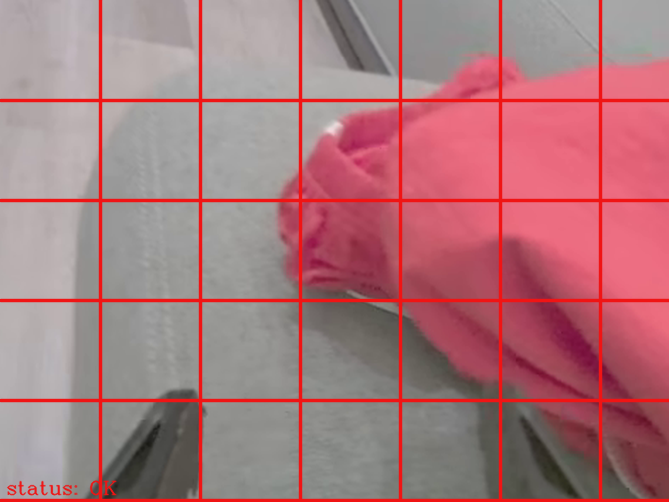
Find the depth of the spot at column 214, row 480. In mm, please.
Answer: 224 millimeters
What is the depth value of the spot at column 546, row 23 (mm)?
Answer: 765 millimeters
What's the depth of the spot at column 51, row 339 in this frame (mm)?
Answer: 706 millimeters
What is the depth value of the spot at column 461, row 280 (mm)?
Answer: 167 millimeters
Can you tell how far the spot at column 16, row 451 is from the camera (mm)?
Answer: 602 millimeters
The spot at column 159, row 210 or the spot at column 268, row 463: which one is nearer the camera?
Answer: The spot at column 268, row 463
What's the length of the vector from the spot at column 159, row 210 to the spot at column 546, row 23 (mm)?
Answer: 571 millimeters
